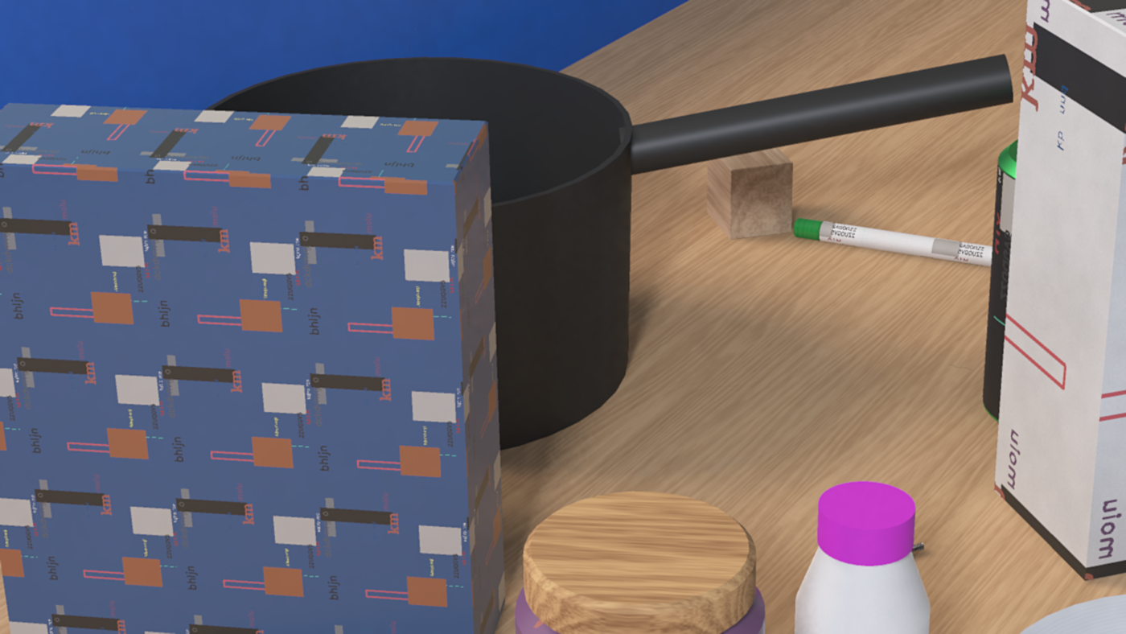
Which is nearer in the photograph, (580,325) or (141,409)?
(141,409)

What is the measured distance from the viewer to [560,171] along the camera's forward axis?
1108mm

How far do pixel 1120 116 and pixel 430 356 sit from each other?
0.257 meters

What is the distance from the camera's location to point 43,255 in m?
0.785

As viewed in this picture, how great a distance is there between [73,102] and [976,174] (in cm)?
48.8

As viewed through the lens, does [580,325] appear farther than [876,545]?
Yes

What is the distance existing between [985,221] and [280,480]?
0.527 meters

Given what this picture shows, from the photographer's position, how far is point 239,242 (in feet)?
2.528

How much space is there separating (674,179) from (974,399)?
296 mm

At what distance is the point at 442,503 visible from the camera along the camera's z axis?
801mm

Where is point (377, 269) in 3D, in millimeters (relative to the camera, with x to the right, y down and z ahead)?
(-62, -16, 767)

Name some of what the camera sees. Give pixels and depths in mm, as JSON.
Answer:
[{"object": "block", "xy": [751, 194], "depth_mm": 1189}]

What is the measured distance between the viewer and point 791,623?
86.8 centimetres

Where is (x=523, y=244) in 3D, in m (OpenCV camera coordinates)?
(-0.017, -0.030, 0.958)

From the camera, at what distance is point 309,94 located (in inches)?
43.48

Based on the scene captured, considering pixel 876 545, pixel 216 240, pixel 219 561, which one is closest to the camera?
pixel 876 545

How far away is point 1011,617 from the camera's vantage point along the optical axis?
869 millimetres

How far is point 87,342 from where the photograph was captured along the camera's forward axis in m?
0.797
